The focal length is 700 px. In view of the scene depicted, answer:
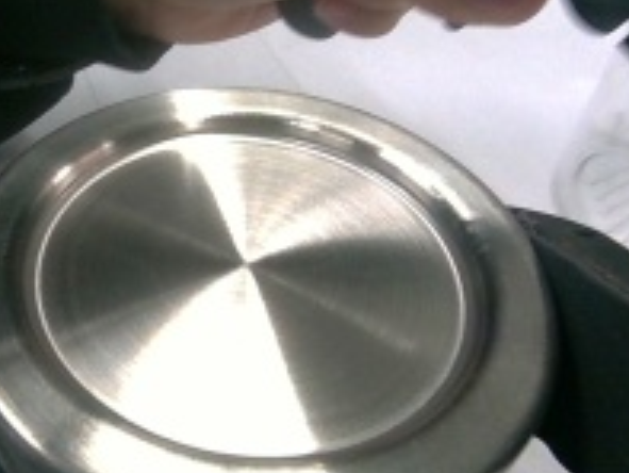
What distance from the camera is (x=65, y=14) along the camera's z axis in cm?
19.2

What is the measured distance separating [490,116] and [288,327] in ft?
0.88

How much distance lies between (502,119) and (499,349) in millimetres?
261

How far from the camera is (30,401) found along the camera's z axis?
64 millimetres

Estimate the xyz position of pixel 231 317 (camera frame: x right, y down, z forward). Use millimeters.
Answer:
(-9, 9, 76)

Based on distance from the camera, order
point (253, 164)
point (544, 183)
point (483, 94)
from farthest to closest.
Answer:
point (483, 94)
point (544, 183)
point (253, 164)

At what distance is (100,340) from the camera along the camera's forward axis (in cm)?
7.1

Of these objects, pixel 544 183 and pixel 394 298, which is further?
pixel 544 183

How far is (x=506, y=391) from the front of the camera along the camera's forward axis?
0.244ft

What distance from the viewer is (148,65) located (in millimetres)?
222

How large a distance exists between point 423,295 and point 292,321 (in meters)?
0.01

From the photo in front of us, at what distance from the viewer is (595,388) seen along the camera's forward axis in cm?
8.2

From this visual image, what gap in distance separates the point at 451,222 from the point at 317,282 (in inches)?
0.76

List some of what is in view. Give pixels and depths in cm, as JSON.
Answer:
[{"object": "lid", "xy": [247, 308], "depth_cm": 7.7}]

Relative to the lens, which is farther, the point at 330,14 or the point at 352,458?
the point at 330,14

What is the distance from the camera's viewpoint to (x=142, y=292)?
0.249ft

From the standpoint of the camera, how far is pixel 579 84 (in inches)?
13.52

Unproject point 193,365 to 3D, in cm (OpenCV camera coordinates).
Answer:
(-1.3, 1.3, 7.1)
